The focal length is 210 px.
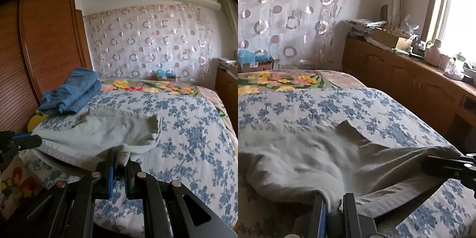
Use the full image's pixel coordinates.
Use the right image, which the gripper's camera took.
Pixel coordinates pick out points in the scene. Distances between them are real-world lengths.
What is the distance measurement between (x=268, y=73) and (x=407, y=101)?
1.067 metres

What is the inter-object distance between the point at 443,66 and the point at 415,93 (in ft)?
1.166

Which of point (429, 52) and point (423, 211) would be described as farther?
point (429, 52)

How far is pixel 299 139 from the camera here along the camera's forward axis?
0.956ft

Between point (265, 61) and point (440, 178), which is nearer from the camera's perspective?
point (440, 178)

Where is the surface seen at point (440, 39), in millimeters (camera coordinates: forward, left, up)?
(1808, -809, 786)

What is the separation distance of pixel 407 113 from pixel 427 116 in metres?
1.076

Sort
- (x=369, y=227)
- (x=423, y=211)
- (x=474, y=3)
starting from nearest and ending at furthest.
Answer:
(x=369, y=227), (x=423, y=211), (x=474, y=3)

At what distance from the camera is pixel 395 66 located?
1.716 metres

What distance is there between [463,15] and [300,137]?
6.442ft

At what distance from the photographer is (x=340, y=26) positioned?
80.96 inches

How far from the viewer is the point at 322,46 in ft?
6.766

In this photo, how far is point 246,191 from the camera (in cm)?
21.5

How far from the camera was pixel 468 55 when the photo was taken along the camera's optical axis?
64.07 inches

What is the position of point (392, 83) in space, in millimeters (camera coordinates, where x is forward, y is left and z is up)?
(1770, -305, 308)

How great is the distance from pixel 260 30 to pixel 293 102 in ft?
5.379

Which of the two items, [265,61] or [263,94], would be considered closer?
[263,94]

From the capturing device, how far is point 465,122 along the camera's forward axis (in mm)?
1443

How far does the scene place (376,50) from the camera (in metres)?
1.862

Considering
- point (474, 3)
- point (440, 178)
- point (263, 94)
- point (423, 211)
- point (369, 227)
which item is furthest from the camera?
point (474, 3)

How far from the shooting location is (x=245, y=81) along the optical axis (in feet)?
3.446

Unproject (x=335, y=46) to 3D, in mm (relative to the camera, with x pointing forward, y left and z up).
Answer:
(2139, 214, 785)

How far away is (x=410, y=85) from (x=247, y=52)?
1450mm
